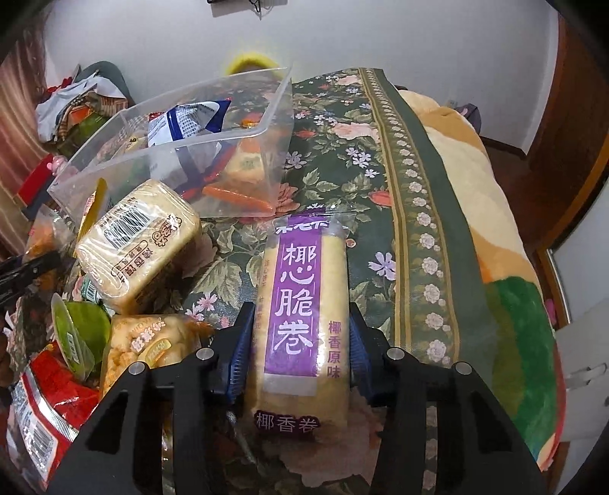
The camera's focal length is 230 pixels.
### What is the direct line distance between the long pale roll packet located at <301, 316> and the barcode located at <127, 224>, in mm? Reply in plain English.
I get 110 mm.

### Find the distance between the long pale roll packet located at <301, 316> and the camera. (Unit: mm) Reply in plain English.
Depth: 95 mm.

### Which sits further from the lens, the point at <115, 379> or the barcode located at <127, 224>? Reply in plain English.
The barcode located at <127, 224> is farther.

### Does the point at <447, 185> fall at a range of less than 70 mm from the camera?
Nope

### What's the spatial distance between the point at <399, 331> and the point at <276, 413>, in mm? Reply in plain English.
My estimate is 76 mm.

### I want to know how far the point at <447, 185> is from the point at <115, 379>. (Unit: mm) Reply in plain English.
Just about 261 mm.

